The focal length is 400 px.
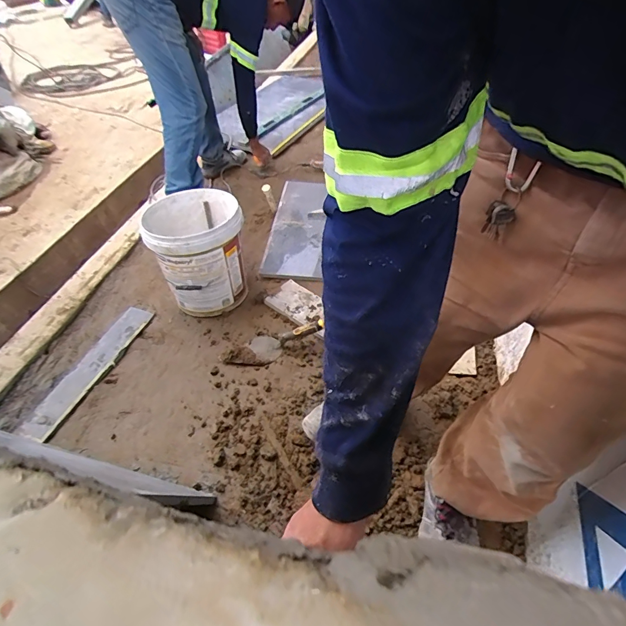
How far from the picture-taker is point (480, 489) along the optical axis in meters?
0.730

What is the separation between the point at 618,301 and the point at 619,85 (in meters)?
0.294

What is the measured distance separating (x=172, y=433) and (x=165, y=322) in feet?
1.348

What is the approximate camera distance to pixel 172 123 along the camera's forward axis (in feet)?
4.696

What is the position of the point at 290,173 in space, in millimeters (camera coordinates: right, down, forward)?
(-103, -648, 1862)

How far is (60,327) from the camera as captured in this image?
1.314 metres

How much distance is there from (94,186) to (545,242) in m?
2.136

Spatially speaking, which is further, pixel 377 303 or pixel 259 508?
pixel 259 508

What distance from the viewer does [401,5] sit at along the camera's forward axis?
0.664 ft

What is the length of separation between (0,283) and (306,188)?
1.299 m

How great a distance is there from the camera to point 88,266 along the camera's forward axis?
1500 millimetres

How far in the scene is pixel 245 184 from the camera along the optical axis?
1.815 metres

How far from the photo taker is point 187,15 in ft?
4.610

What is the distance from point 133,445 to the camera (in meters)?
1.036

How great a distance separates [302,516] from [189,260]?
3.058ft

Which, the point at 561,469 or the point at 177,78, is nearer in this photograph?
the point at 561,469

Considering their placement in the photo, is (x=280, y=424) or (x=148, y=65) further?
(x=148, y=65)

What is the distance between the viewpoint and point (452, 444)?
2.512ft

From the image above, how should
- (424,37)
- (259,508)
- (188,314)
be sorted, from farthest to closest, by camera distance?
1. (188,314)
2. (259,508)
3. (424,37)

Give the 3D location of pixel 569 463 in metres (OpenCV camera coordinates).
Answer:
(0.334, 0.197, 0.521)

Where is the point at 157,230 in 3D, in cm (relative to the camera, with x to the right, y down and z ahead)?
(-48.9, -25.9, 126.0)

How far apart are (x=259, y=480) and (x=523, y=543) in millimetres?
570

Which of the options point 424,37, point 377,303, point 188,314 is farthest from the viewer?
point 188,314
